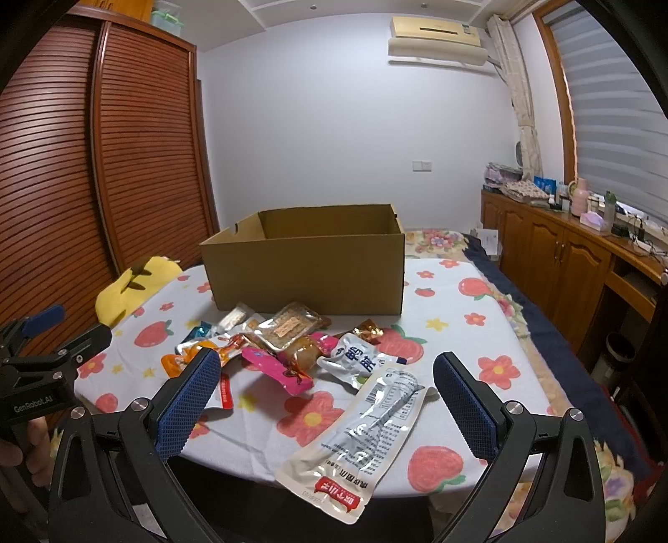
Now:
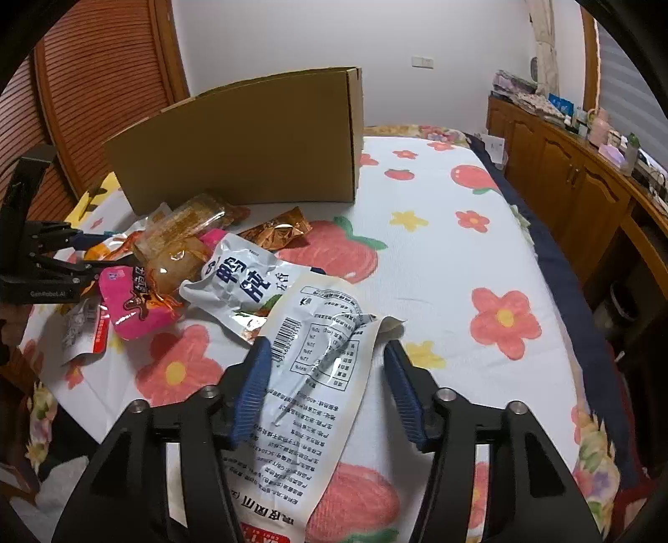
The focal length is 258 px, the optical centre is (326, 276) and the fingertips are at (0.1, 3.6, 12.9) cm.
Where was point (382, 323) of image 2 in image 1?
[427, 391]
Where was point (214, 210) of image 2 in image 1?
[311, 317]
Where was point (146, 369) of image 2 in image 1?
[287, 419]
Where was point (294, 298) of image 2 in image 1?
[382, 373]
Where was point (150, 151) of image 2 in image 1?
[251, 266]
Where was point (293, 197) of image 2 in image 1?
[361, 311]
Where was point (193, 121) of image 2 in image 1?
[287, 253]
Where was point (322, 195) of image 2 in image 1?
[381, 310]
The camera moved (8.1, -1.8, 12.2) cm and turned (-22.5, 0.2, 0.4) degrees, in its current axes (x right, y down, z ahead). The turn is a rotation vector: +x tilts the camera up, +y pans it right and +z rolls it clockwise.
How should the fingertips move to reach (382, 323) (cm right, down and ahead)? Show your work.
Match in image 1: (427, 391)
Lens distortion: too large to triangulate
Depth ≈ 13.5 cm
Right of the camera ≈ 3.0 cm
Down from the camera ≈ 2.6 cm
Offset = (right, down, depth) − fingertips = (3.0, 2.6, 13.5) − (0.1, 3.6, 12.9) = (2.9, -1.0, 0.6) cm
Between the fingers? maybe
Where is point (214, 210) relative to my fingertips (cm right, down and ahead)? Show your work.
Match in image 1: (311, 317)
Lens distortion: too large to triangulate
Depth ≈ 21.7 cm
Right of the camera ≈ -10.4 cm
Down from the camera ≈ -6.1 cm
Offset = (right, down, depth) − fingertips = (-10.4, -6.1, 21.7) − (0.1, 3.6, 12.9) = (-10.5, -9.7, 8.8) cm
Between the fingers? no
